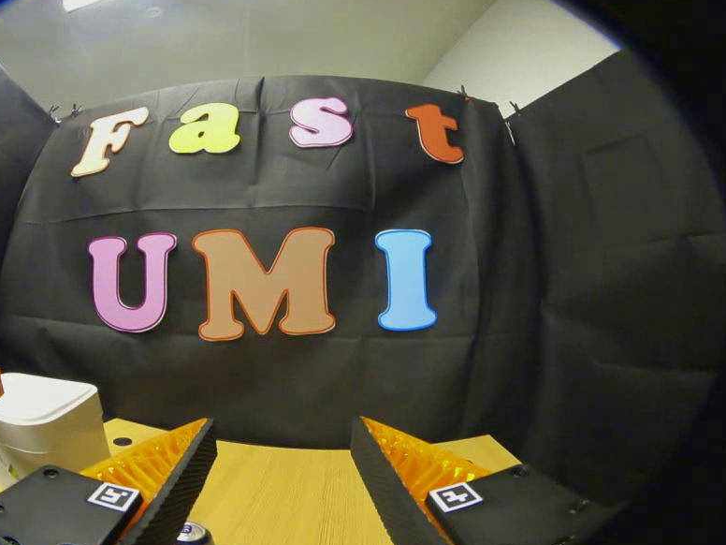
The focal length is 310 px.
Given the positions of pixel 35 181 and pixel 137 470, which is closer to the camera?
pixel 137 470

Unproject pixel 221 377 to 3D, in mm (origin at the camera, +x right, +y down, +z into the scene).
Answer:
(-332, 286, 643)

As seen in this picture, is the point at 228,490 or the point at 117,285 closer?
the point at 228,490

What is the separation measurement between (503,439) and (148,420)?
106.2cm

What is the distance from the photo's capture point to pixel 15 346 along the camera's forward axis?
44.5 cm

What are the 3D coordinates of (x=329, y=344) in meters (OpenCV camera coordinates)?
(-0.074, 0.189, 0.706)

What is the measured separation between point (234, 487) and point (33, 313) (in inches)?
31.56

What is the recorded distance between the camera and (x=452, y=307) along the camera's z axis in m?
0.785

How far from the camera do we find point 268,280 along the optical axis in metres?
0.698

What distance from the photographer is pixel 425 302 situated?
2.531ft

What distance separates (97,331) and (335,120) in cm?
97.4

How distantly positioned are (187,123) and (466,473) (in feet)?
3.616

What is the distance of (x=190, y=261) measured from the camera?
680 millimetres

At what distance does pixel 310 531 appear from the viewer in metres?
0.306

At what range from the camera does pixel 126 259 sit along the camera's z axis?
643mm

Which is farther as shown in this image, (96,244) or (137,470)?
(96,244)

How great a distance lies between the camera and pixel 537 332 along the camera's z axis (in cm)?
83.7
